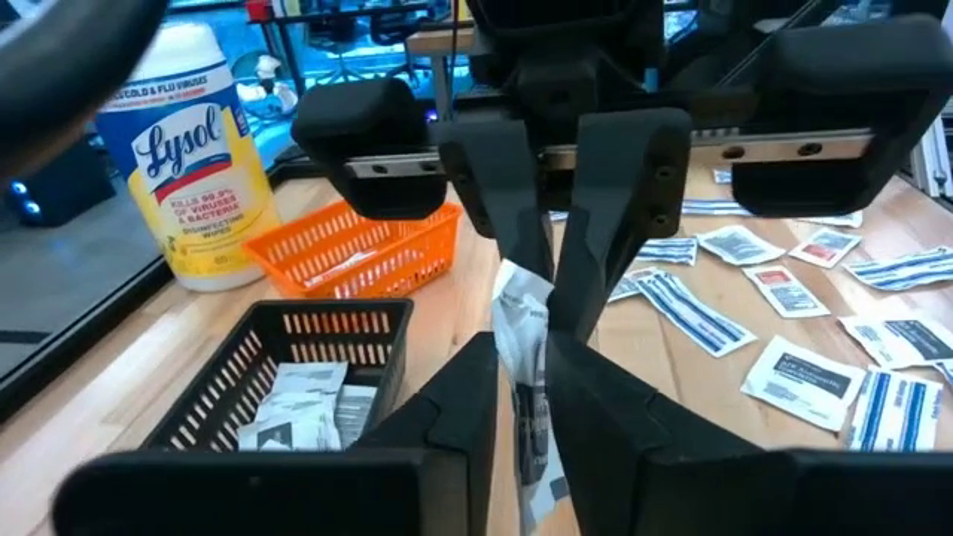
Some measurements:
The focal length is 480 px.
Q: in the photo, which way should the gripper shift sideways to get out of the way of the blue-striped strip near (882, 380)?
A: left
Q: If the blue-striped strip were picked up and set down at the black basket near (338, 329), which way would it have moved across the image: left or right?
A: left
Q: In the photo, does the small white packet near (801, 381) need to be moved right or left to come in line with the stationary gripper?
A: left
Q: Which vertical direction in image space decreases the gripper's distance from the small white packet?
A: down
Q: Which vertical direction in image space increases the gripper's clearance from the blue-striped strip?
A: up
